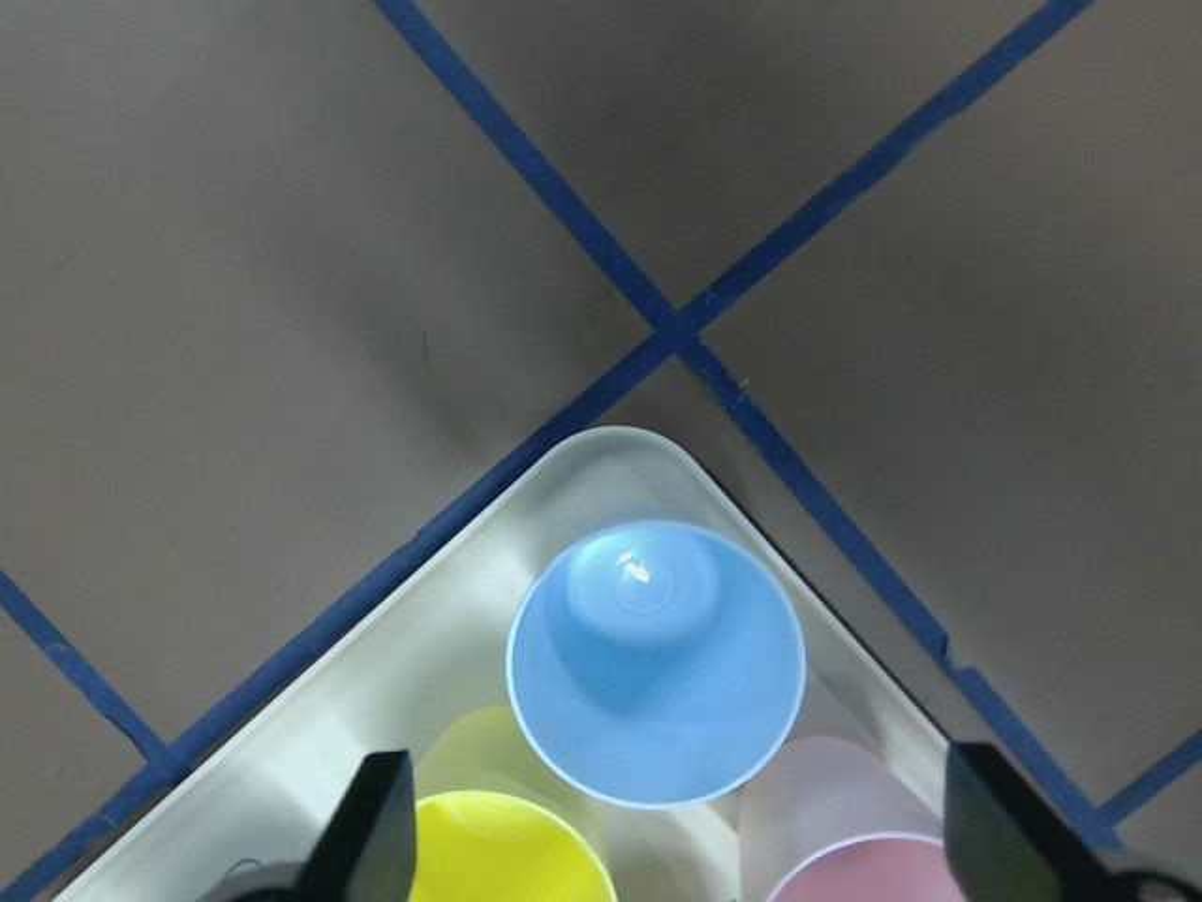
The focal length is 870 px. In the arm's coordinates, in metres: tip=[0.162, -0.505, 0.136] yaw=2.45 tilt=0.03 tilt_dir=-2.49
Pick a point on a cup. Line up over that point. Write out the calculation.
Cup: pixel (658, 653)
Spot straight below the gripper: (643, 590)
Error right in the picture ~ 0.004 m
Error up in the picture ~ -0.021 m
Picture right, in the arm's axes = (cos(yaw), sin(yaw)) = (cos(2.45), sin(2.45)) = (-0.770, 0.638)
Picture up, in the arm's axes = (-sin(yaw), cos(yaw)) = (-0.638, -0.770)
Move = error right * picture right + error up * picture up = 0.004 * (-0.770, 0.638) + (-0.021) * (-0.638, -0.770) = (0.010, 0.019) m
Target = tip + move = (0.162, -0.505) + (0.010, 0.019) = (0.172, -0.486) m
Length of the move = sqrt(0.010**2 + 0.019**2) = 0.021 m
Already lined up (within 0.02 m)? 0.021 >= 0.02, so no
